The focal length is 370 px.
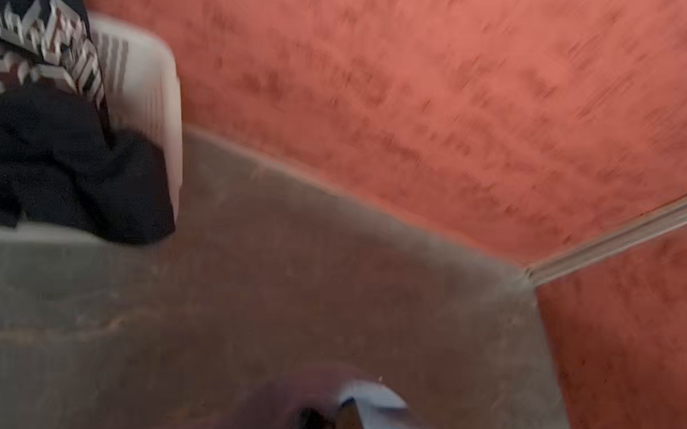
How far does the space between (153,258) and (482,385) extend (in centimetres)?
55.6

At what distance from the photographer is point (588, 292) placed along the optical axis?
85.4 cm

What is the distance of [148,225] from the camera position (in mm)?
328

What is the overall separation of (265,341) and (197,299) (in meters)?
0.099

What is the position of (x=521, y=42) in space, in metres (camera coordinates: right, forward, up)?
(0.220, 0.465, 0.200)

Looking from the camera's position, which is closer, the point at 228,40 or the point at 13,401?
the point at 13,401

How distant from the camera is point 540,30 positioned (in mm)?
451

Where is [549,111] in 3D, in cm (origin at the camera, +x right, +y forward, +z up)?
(30.0, 55.1, 14.1)

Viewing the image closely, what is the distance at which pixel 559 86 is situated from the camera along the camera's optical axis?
518 millimetres

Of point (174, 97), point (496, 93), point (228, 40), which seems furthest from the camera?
point (496, 93)

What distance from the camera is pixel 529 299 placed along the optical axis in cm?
85.3

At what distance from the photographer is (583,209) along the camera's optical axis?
749 mm

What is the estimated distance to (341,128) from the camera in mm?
586

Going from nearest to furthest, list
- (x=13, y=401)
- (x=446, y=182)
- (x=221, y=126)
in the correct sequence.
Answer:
1. (x=13, y=401)
2. (x=221, y=126)
3. (x=446, y=182)

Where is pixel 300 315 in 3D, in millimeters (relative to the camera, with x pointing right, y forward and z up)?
(-60, 520, -129)

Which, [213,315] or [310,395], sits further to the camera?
[213,315]

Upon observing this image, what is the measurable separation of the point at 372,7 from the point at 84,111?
1.047ft

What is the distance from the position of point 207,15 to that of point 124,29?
0.099m

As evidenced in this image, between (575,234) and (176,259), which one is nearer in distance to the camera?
(176,259)

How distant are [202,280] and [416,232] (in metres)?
0.421

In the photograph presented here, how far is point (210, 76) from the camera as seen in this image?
513mm

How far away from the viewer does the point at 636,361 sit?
0.744 metres

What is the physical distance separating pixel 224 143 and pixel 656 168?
0.728 meters
